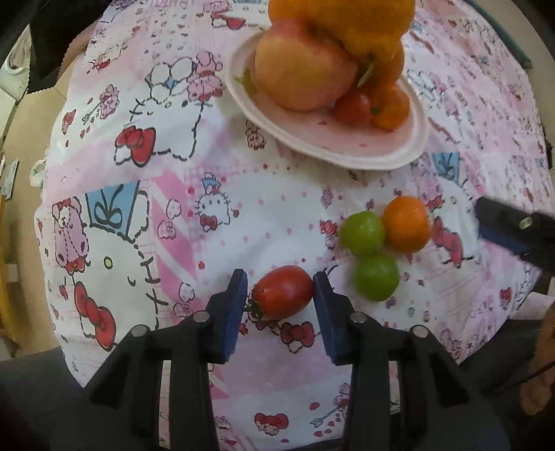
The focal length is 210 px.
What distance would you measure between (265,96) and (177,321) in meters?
0.18

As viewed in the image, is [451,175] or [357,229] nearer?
[357,229]

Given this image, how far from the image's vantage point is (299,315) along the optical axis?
13.3cm

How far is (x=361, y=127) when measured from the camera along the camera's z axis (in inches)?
6.68

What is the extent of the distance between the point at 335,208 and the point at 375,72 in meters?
0.13

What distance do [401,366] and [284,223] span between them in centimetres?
11.3

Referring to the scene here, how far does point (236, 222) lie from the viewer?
5.57 inches

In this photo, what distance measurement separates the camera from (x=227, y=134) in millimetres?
146

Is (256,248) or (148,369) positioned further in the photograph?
(256,248)

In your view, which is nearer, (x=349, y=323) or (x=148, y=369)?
(x=148, y=369)

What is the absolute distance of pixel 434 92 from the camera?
20.3 cm

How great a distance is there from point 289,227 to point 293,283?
0.148 ft

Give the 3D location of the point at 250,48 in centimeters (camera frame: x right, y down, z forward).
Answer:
(-2.8, -16.8, 15.5)

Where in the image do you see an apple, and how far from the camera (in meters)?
(301, 66), 0.109 meters

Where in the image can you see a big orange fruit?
(367, 27)

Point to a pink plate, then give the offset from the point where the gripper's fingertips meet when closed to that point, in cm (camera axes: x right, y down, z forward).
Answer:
(381, 152), offset (8.6, -9.3, 2.7)

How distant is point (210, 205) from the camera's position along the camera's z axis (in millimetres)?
138

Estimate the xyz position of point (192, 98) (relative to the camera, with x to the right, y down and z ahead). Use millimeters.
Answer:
(-73, -104, 148)

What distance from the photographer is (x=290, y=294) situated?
0.363 feet

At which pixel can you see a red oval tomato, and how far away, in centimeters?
(283,291), 11.1 centimeters

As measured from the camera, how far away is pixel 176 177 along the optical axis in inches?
5.24

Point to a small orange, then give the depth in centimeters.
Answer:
(406, 223), 13.1 centimeters
